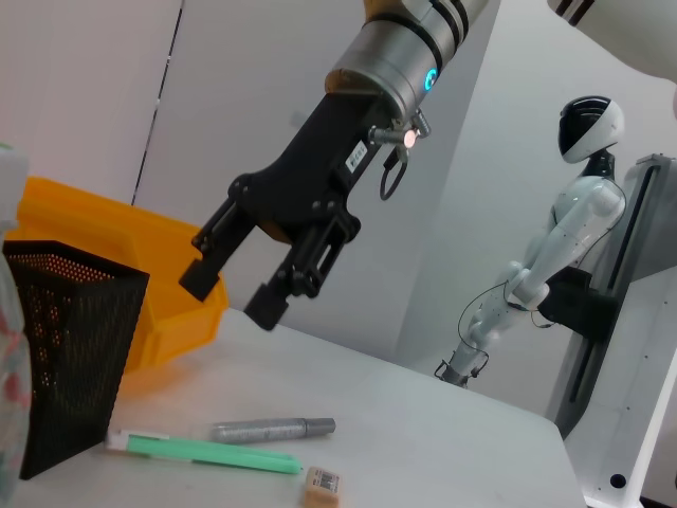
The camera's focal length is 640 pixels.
Which of the surface at x=326, y=288 or the surface at x=148, y=373 is the shorter distance from the camera?
Answer: The surface at x=148, y=373.
Tell me the distance from the camera to the surface at x=556, y=350. [cm]
Answer: 246.8 cm.
The surface at x=516, y=359 and the surface at x=33, y=220: which of them is farther from the lens?
Answer: The surface at x=516, y=359.
The surface at x=516, y=359 is how far from the surface at x=33, y=220? [cm]
Answer: 226.4 cm.
Not the pixel distance, the real one: how far is the surface at x=148, y=373 from the surface at x=571, y=119? [cm]
Answer: 176.0 cm.
how far between the surface at x=326, y=288 and the surface at x=302, y=472
[cm]
Answer: 41.9 cm.
What's the distance to the surface at x=302, y=472 from the camera position? [cm]
Answer: 43.6 cm.
What's the depth to the surface at x=571, y=119? [cm]
Answer: 197.0 cm.
